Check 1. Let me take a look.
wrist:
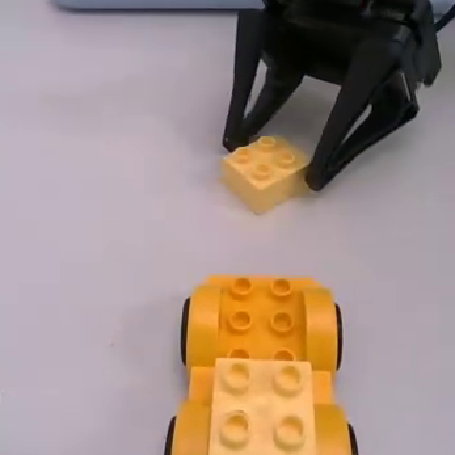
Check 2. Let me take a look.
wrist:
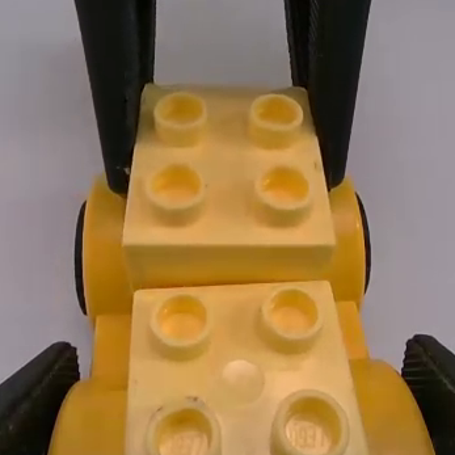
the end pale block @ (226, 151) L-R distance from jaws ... Left: 3 millimetres
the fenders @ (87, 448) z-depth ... 66 millimetres
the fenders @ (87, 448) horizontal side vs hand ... Left
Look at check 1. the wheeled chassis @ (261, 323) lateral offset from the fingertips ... Right: 8 millimetres
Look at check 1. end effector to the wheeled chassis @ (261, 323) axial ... 84 millimetres
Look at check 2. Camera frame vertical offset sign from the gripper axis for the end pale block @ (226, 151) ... Up
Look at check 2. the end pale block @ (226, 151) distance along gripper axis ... 17 millimetres
